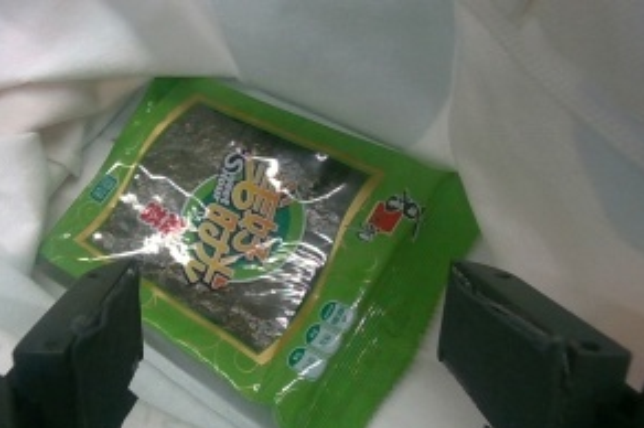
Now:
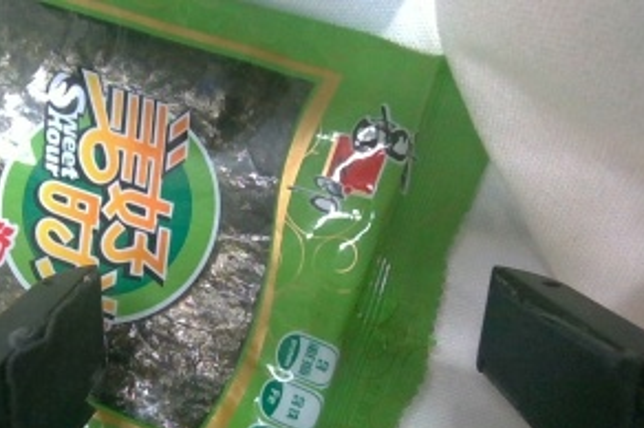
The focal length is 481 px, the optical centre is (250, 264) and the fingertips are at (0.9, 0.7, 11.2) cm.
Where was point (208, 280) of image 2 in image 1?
[289, 267]
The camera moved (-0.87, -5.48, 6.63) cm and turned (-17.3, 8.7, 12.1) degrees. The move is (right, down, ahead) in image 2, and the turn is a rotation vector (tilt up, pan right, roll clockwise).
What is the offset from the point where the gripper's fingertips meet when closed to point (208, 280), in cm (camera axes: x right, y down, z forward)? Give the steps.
In image 1: (289, 267)
Lens distortion: small
Without the rotation = (289, 267) rotated by (17.3, -8.7, -12.1) degrees = (200, 117)
Shift in y = 117 - 280 = -163 px
Pixels from centre = 117 - 264 = -147 px
Depth = (focal length × move down - pixels from centre × move ahead) / shift = (481 × (-5.48) - (-147) × 6.63) / (-163) = (-2635.88 - (-974.61)) / (-163) = -1661.27 / (-163) = 10.2 cm
Right of the camera = (x - centre x) × depth / focal length = (208 - 250) × 10.2 / 481 = -0.9 cm
Down from the camera = (y - centre y) × depth / focal length = (280 - 264) × 10.2 / 481 = 0.3 cm
Offset = (right, down, depth) - fingertips = (-0.9, 0.3, 10.2) - (0.9, 0.7, 11.2) = (-1.8, -0.4, -1.0) cm
Between the fingers? yes
